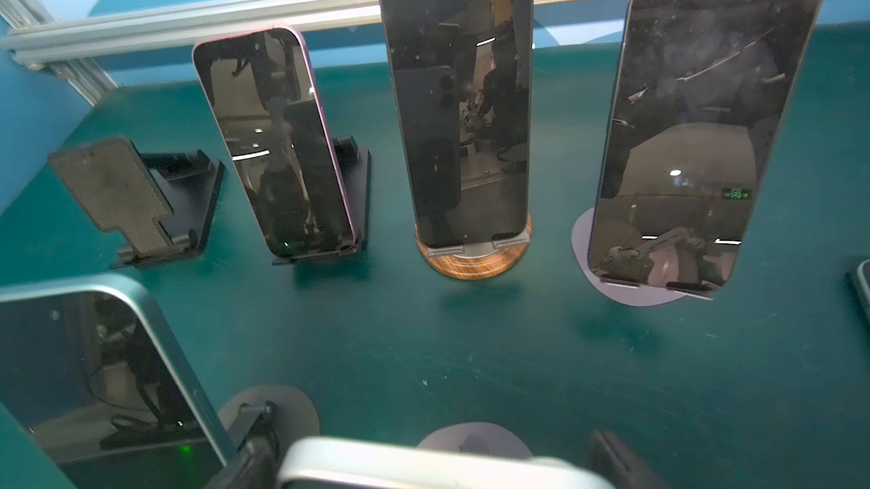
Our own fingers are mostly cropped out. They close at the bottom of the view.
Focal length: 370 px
Input: Measure the sideways offset of the pale-blue phone at 68,380 from the jaws. Use a full sentence.
Output: The side-to-side move that centers the gripper on the pale-blue phone at 68,380 is 4.8 inches to the left.
Input: Distance of the pale-blue phone at 68,380 from the lens? Use a full sentence.
Output: In camera coordinates, the pale-blue phone at 68,380 has a depth of 5.0 inches.
